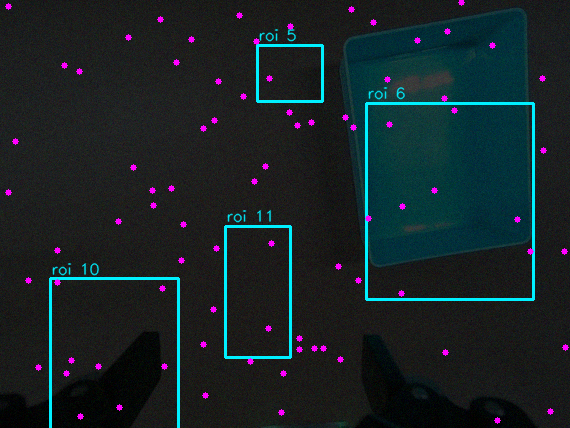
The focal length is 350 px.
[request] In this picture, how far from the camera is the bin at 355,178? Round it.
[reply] About 0.56 metres
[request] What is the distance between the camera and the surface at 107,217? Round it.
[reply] About 0.60 metres
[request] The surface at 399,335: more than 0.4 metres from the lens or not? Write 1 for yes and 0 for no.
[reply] 1
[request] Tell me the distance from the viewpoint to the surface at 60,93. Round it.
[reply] About 0.56 metres
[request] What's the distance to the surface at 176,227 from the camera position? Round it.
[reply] About 0.60 metres
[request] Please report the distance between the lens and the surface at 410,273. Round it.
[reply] About 0.62 metres
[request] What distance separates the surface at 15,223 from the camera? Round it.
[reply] About 0.60 metres
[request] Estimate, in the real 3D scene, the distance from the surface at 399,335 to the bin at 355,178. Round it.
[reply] About 0.31 metres
